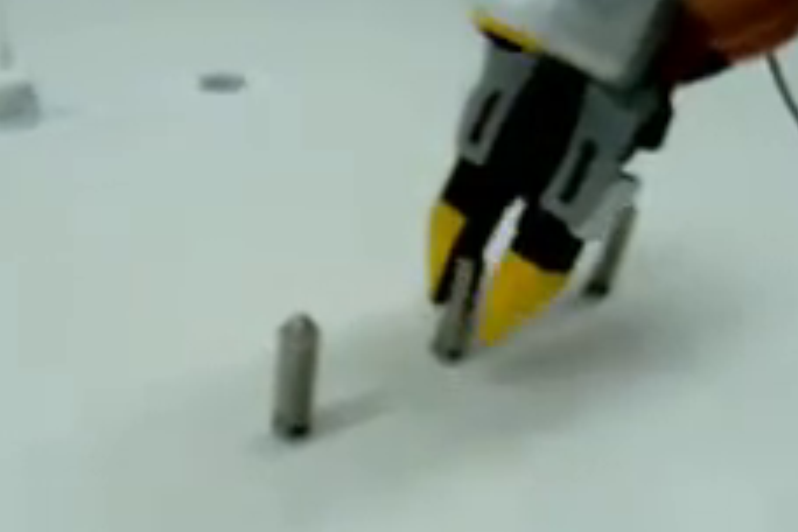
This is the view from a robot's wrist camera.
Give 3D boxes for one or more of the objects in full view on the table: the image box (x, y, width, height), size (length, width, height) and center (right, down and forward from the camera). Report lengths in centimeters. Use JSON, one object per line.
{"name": "silver metal cylinder", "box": [273, 315, 45, 126], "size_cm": [1.6, 0.7, 5.7], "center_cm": [-3.9, 4.7, 28.2]}

